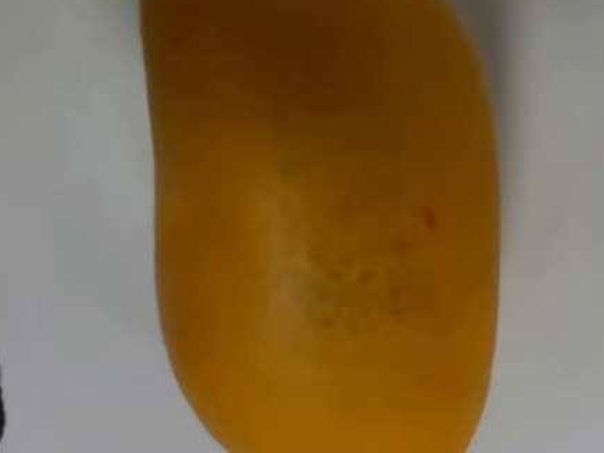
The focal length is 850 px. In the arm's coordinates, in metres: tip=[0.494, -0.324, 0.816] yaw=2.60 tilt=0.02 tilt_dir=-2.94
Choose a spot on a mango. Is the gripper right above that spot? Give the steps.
Mango: pixel (323, 183)
Where the gripper would land: (340, 330)
Gap right in the picture ≈ -0.003 m
Gap up in the picture ≈ 0.023 m
Picture right, in the arm's axes = (cos(yaw), sin(yaw)) = (cos(2.60), sin(2.60)) = (-0.857, 0.516)
Picture up, in the arm's axes = (-sin(yaw), cos(yaw)) = (-0.516, -0.857)
Move = gap right × picture right + gap up × picture up = -0.003 × (-0.857, 0.516) + 0.023 × (-0.516, -0.857) = (-0.009, -0.021) m
New position = tip + move = (0.494, -0.324) + (-0.009, -0.021) = (0.485, -0.345) m
Length of the move = √((-0.009)² + (-0.021)²) = 0.023 m
Lined up (within 0.02 m)? 0.023 ≥ 0.02, so no
